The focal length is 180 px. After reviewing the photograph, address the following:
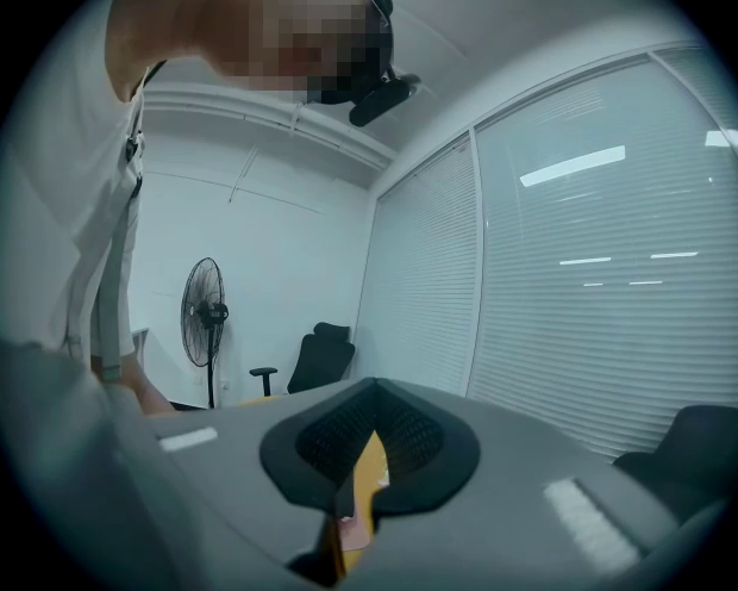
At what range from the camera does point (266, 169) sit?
1.464 m

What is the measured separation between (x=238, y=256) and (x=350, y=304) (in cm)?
115.0

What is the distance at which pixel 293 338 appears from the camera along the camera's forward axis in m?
1.620

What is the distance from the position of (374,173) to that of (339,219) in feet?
2.614

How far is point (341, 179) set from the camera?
6.020 ft

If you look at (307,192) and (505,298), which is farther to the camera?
(307,192)

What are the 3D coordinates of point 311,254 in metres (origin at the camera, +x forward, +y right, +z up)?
(1.695, -0.569, 0.402)

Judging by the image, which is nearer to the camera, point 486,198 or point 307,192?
point 486,198

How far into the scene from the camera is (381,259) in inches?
56.84

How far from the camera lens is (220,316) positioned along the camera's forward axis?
3.762 ft

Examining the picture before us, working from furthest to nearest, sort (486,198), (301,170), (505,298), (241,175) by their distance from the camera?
(301,170) > (241,175) > (486,198) > (505,298)

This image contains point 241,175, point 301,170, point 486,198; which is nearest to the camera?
point 486,198

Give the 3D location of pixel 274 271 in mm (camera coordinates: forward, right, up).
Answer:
(1546, -876, 222)

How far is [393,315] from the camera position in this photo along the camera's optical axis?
117.6cm

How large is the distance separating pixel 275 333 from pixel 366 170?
83.78 inches

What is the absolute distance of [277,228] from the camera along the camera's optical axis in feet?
5.090

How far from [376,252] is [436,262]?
0.714 meters

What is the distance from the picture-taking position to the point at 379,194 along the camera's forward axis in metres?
1.682

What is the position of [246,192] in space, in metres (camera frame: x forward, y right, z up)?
(1.399, -1.186, 0.985)

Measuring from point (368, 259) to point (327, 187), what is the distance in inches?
37.78

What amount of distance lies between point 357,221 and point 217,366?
2.025 meters

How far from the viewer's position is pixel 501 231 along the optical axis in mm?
599

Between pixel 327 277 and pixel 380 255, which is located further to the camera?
pixel 327 277
